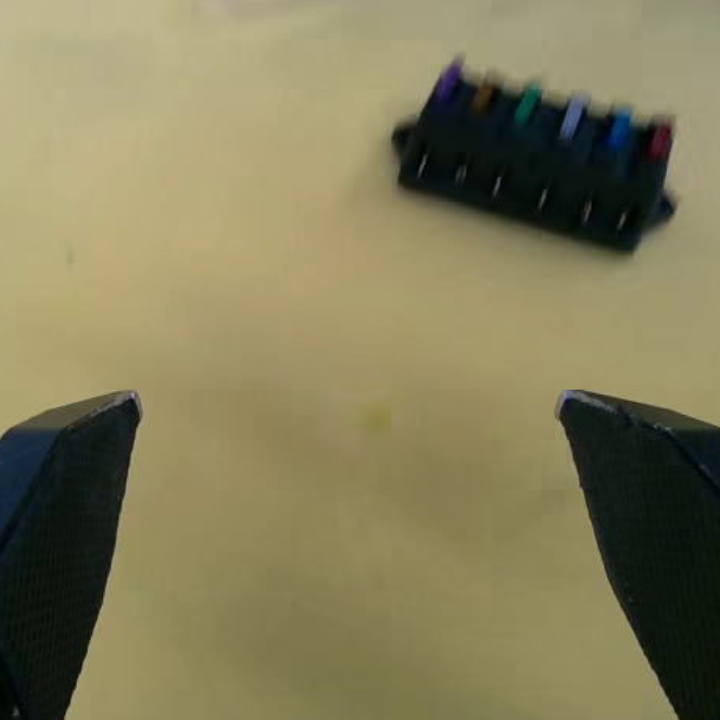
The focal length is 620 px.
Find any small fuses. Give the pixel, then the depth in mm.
x=550, y=115, 225 millimetres
